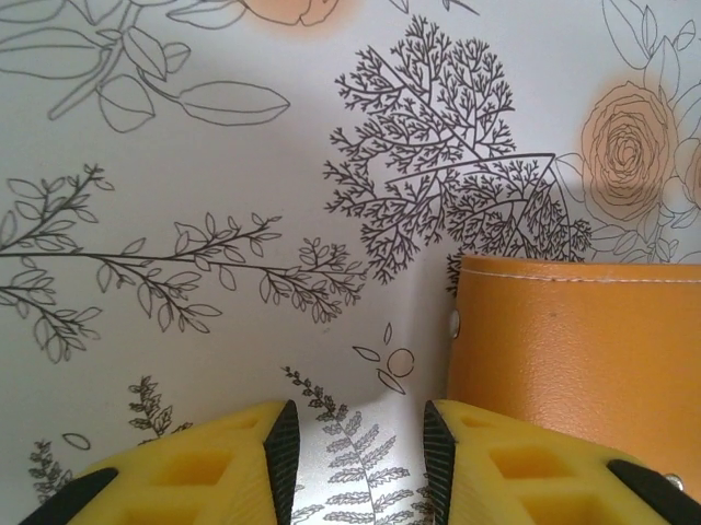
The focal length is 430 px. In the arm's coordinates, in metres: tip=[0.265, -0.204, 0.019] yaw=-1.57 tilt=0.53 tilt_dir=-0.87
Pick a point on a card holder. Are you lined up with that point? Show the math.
Card holder: pixel (583, 350)
Going straight down, the gripper lands at: (351, 407)
Error right in the picture ≈ 0.044 m
Error up in the picture ≈ 0.015 m
Picture right, in the arm's axes = (cos(yaw), sin(yaw)) = (cos(-1.57), sin(-1.57)) = (0.001, -1.000)
Picture up, in the arm's axes = (-sin(yaw), cos(yaw)) = (1.000, 0.001)
Move = error right · picture right + error up · picture up = 0.044 · (0.001, -1.000) + 0.015 · (1.000, 0.001) = (0.015, -0.044) m
Target = tip + move = (0.265, -0.204) + (0.015, -0.044) = (0.280, -0.248) m
Distance to move = √(0.015² + (-0.044)²) = 0.046 m
Lined up (within 0.02 m)? 0.046 ≥ 0.02, so no
